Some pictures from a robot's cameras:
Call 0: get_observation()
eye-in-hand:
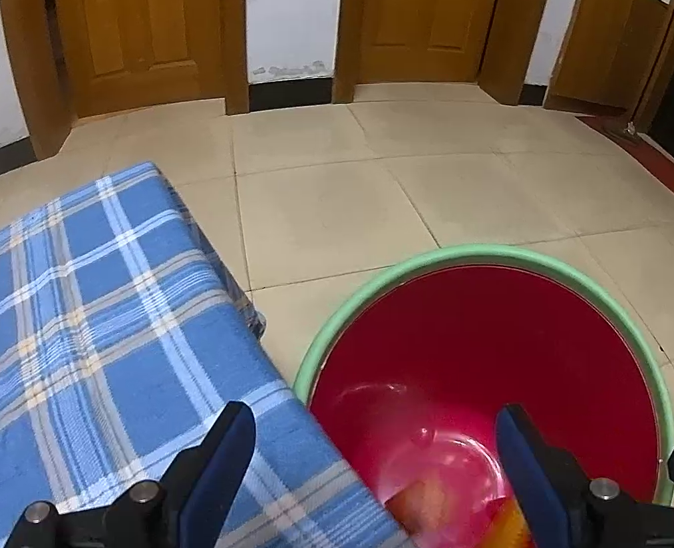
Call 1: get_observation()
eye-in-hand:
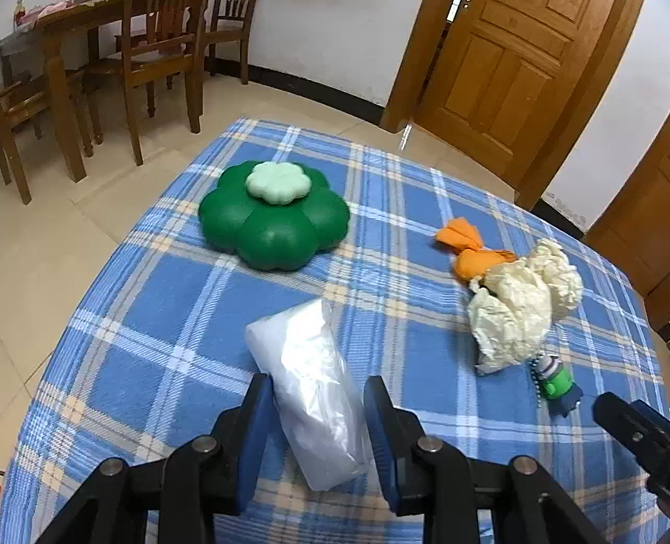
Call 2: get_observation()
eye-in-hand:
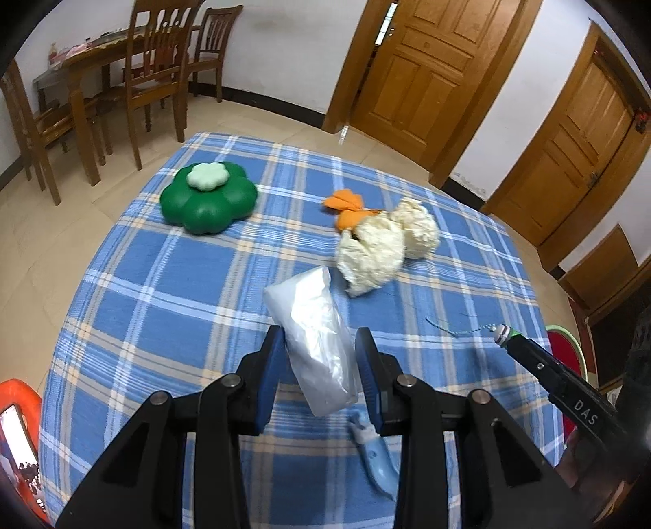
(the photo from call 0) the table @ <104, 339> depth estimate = 19.3 centimeters
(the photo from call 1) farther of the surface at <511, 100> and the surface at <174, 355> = the surface at <511, 100>
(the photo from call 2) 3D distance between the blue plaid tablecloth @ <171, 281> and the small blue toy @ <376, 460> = 19.7 centimeters
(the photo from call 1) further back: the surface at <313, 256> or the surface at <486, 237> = the surface at <486, 237>
